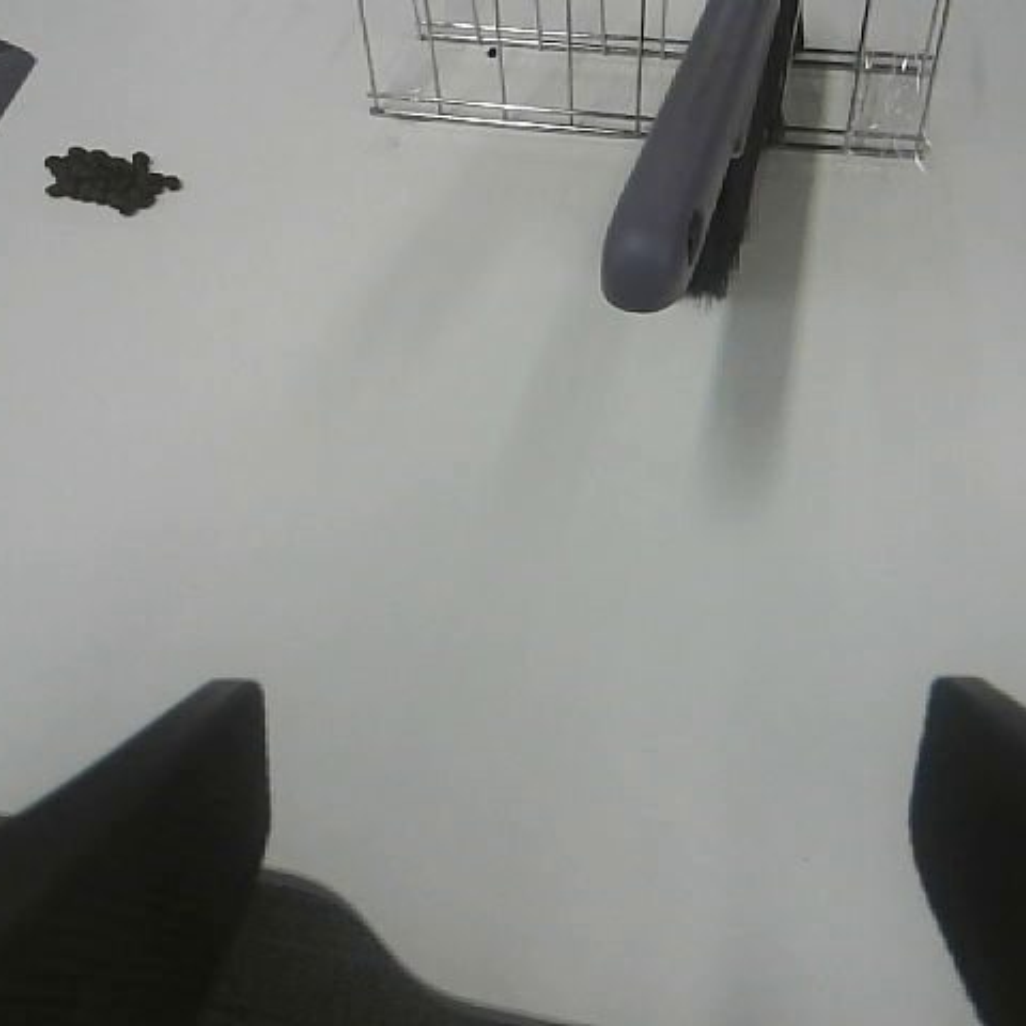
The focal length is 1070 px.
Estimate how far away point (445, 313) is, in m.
0.48
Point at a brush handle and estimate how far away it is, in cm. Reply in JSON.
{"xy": [667, 201], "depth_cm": 32.8}
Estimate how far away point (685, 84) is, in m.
0.38
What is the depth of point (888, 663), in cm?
37.1
